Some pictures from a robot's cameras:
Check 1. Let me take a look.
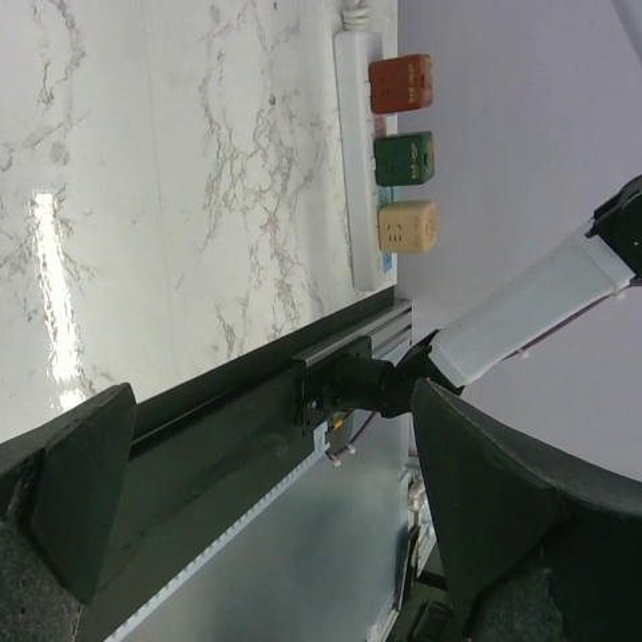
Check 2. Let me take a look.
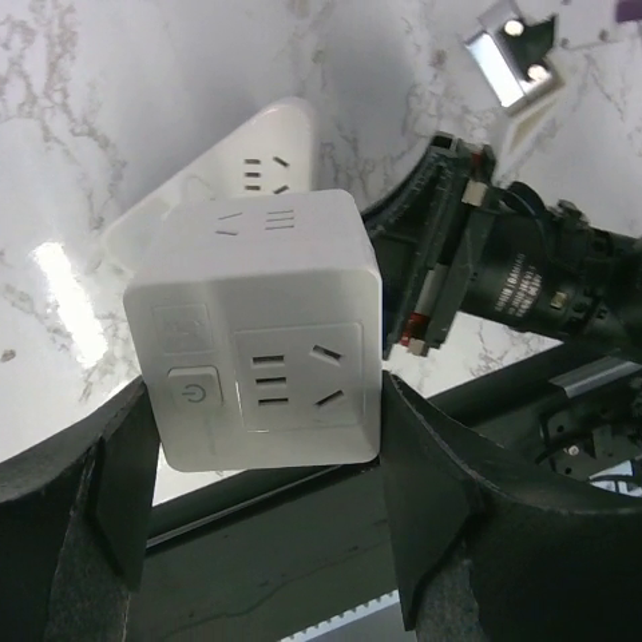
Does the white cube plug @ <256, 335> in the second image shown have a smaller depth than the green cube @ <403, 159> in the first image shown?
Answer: Yes
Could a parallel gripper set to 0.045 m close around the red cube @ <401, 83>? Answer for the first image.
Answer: No
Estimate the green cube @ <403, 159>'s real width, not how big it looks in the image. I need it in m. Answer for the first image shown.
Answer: About 0.069 m
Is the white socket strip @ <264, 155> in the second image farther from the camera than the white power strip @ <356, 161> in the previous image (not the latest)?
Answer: No
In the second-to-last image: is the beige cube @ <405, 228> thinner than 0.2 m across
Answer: Yes
